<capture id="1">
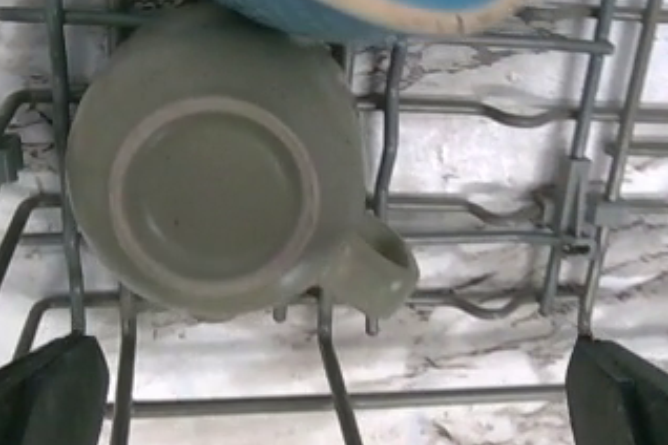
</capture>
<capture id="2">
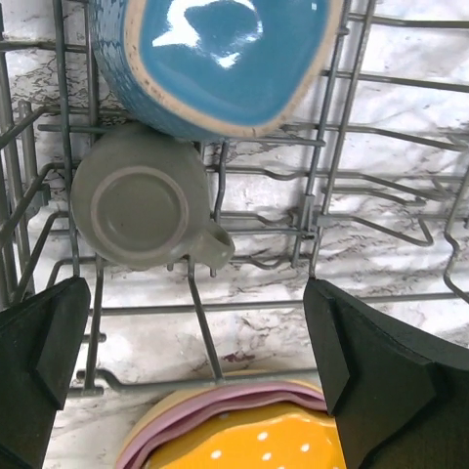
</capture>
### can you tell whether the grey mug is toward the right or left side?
left

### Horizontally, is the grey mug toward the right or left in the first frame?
left

